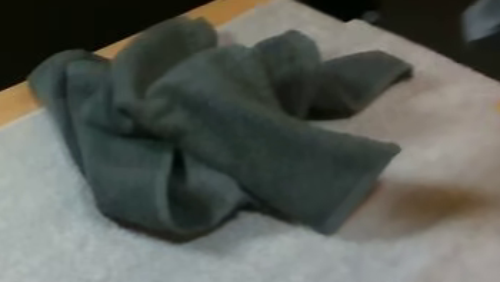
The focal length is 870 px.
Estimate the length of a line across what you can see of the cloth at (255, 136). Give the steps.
Physical span ≈ 28.5 cm
Opposite edges: (49, 110), (395, 155)
Apparent span = √((395 - 49)² + (155 - 110)²) = 349 px
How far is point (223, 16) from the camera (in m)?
0.864
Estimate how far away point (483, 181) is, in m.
0.651
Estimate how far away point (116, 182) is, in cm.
61.5
